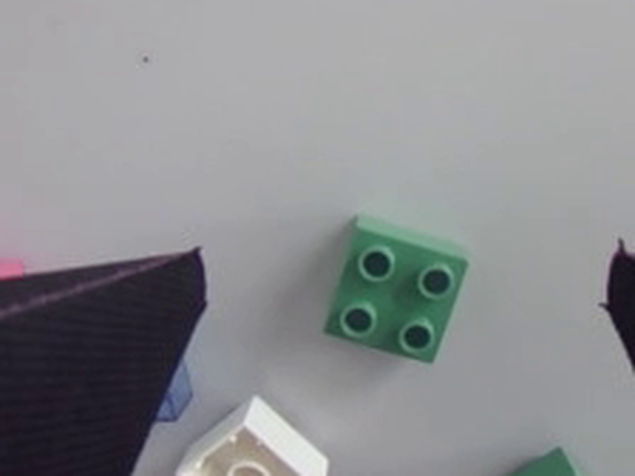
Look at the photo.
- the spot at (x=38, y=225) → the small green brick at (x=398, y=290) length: 0.115 m.
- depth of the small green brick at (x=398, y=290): 0.168 m.
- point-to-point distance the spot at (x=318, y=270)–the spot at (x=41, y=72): 0.106 m.
